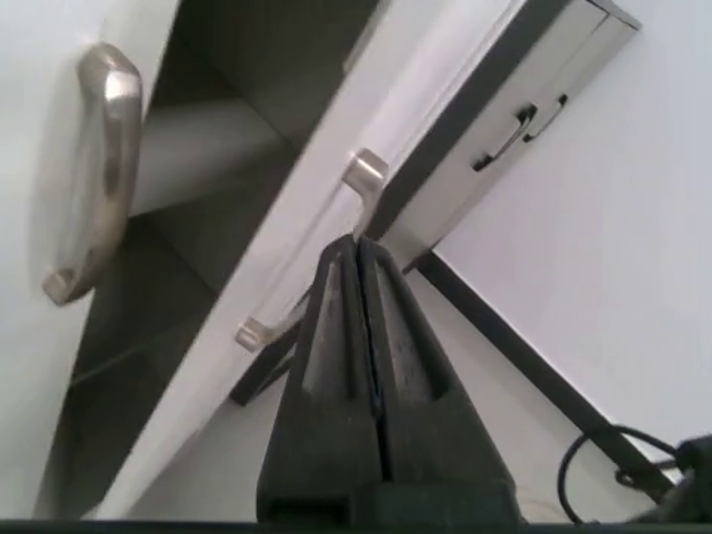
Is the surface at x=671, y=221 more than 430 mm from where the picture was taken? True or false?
true

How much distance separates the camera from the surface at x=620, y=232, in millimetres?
1017 mm, roughly.

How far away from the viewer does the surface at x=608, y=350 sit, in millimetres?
Looks like 1106 mm.

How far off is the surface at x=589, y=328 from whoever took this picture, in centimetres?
Close to 110.8 cm.

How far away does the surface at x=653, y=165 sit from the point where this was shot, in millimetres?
I'd estimate 952 mm.

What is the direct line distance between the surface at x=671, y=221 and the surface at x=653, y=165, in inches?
Roughly 4.5 in.

